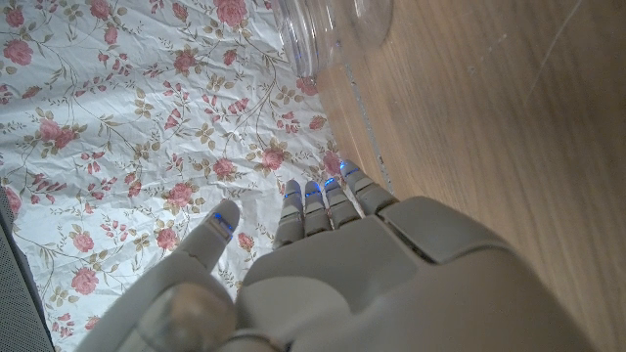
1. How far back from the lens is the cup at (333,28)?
I'd estimate 17.8 centimeters.
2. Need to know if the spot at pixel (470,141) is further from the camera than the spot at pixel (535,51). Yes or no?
Yes
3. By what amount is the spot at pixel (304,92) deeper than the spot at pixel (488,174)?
by 42.7 centimeters
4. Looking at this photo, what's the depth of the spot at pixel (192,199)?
I'd estimate 52.7 centimeters.
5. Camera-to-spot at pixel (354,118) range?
About 37.0 centimeters.
